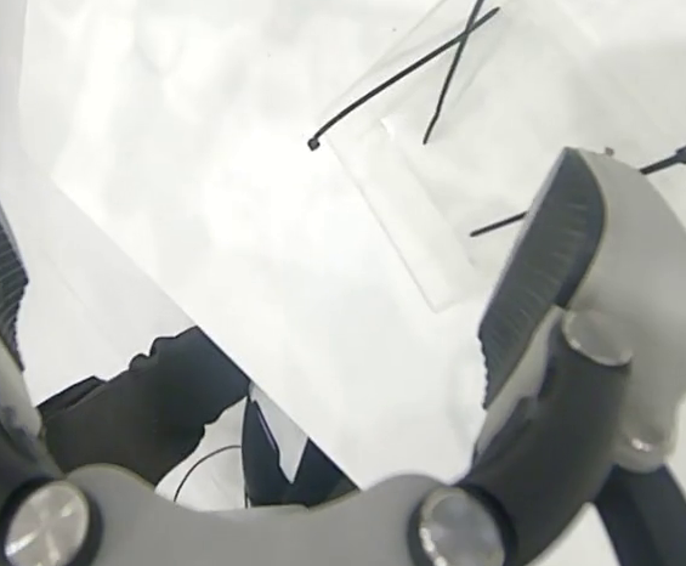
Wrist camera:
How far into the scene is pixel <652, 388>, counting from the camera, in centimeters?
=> I'd estimate 8.4 cm.
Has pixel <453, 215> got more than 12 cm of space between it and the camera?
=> yes
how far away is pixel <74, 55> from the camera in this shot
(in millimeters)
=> The depth is 383 mm.
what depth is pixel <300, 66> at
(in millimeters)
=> It's roughly 264 mm from the lens.
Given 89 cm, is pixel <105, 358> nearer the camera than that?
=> no
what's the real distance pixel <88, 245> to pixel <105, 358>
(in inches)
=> That's roughly 16.1 in.
